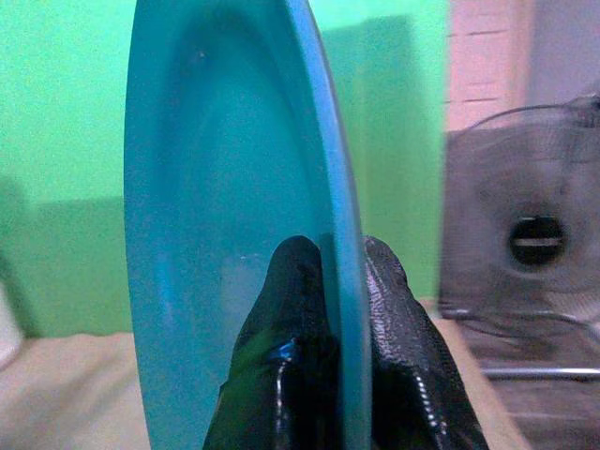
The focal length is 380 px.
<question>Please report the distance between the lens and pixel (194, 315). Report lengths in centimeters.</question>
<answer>18.7 cm</answer>
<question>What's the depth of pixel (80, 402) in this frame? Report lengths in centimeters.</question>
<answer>39.0 cm</answer>
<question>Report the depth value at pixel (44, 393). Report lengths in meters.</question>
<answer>0.410 m</answer>
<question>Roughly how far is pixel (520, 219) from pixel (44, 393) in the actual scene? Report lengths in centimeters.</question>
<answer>73.4 cm</answer>
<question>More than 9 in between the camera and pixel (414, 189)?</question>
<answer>yes</answer>
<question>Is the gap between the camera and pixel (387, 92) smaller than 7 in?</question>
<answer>no</answer>
